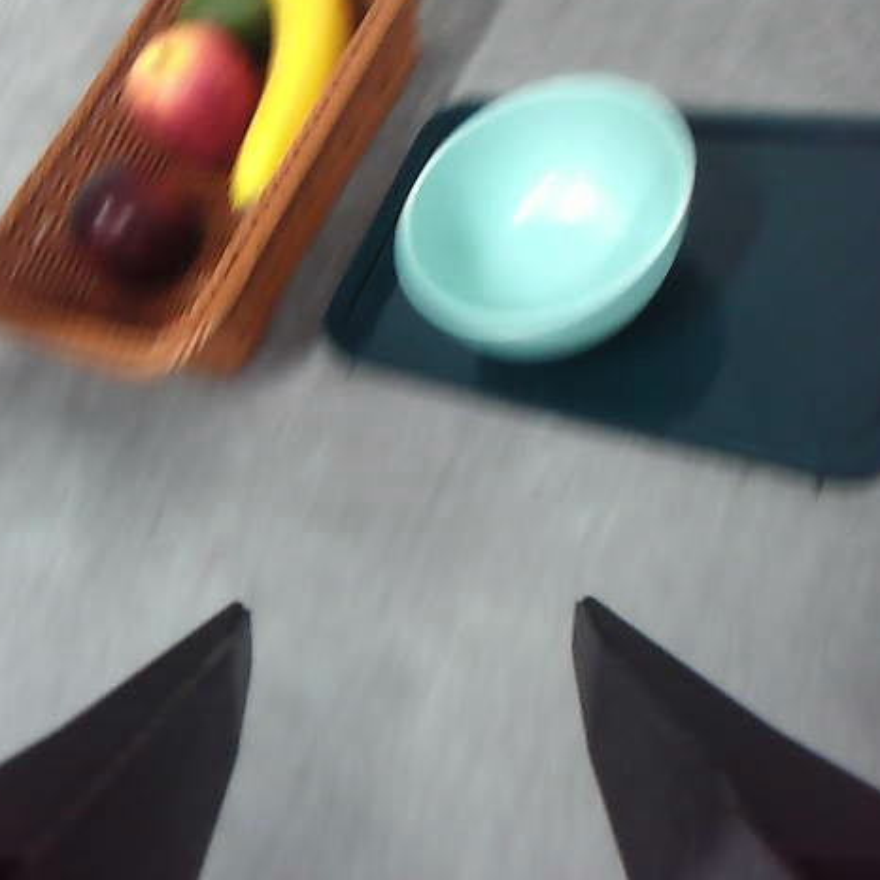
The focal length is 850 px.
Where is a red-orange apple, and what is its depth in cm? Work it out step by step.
Position in the image: (193, 85)
Edges: (170, 146), (217, 27)
Size in pixels = √((217 - 170)² + (146 - 27)²) = 128 px
Physical size ≈ 7.2 cm
Distance from the camera = focal length · physical size / size in pixels = 850 · 7.2 / 128 = 47.8 cm
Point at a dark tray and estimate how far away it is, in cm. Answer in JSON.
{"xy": [790, 340], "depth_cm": 33.6}
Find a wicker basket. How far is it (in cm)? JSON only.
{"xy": [34, 284], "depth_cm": 50.3}
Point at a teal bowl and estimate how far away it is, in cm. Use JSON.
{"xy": [541, 223], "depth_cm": 40.1}
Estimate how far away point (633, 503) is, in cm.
33.5
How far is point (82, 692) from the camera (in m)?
0.40
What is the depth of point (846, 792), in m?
0.07
